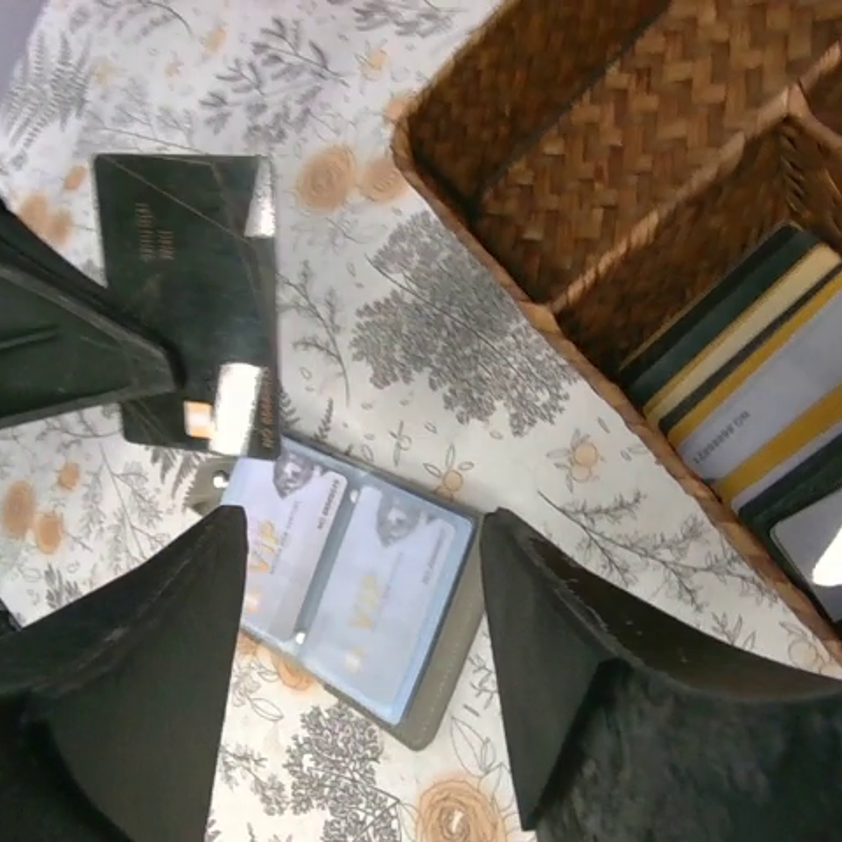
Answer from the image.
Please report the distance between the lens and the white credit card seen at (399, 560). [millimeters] 338 mm
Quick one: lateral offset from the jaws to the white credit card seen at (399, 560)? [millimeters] 15 mm to the right
